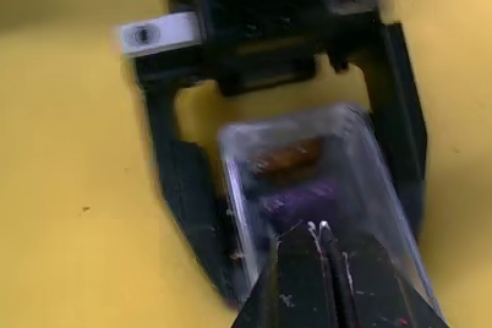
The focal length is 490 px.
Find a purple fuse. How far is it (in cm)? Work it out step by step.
Pixel: (310, 202)
Edge pixels: (266, 215), (337, 198)
Size in the image = sqrt((337 - 266)^2 + (215 - 198)^2) = 73 px
Actual size: about 2.2 cm
Depth = focal length * actual size / size in the image = 490 * 2.2 / 73 = 14.8 cm
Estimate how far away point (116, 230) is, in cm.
15.8
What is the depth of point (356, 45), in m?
0.152
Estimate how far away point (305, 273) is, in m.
0.072
